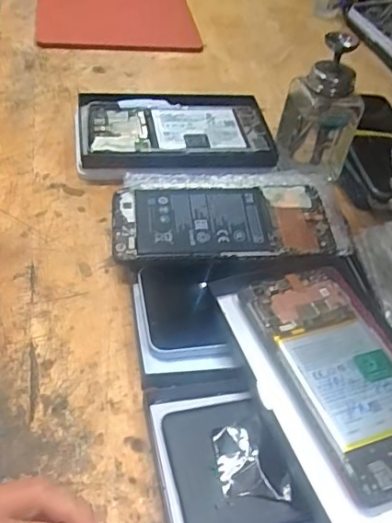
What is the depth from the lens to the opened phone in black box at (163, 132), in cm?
49.5
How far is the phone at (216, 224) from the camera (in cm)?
40.7
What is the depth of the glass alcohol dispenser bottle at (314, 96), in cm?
46.7
